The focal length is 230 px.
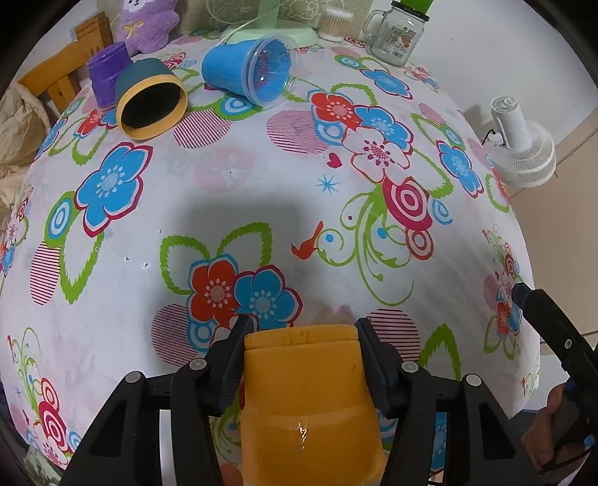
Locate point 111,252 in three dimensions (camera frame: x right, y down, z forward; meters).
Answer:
(-0.136, -0.006, 0.124)

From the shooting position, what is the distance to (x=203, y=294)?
5.11 inches

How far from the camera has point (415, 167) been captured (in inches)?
7.69

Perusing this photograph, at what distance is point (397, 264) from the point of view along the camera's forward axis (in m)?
0.16

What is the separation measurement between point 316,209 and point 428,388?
0.13 m

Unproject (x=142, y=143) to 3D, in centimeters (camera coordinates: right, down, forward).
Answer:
(-14.5, -10.8, 15.3)

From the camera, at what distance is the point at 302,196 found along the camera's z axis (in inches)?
6.34

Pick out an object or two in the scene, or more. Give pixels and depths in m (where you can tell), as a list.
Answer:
- blue cup [247, 69]: 0.133 m
- flowered tablecloth [262, 180]: 0.159 m
- purple cup [108, 71]
- yellow cup [310, 393]: 0.078 m

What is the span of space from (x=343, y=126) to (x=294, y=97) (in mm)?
65

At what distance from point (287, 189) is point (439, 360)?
176 mm

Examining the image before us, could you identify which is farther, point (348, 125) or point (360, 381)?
point (348, 125)

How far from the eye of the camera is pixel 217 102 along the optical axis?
0.587 ft

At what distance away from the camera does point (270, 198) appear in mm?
156

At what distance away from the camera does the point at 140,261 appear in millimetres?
127

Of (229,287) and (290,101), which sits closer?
(229,287)

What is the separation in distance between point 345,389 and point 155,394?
0.07 m

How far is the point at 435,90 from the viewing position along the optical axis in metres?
0.29

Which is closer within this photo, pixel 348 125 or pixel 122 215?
pixel 122 215
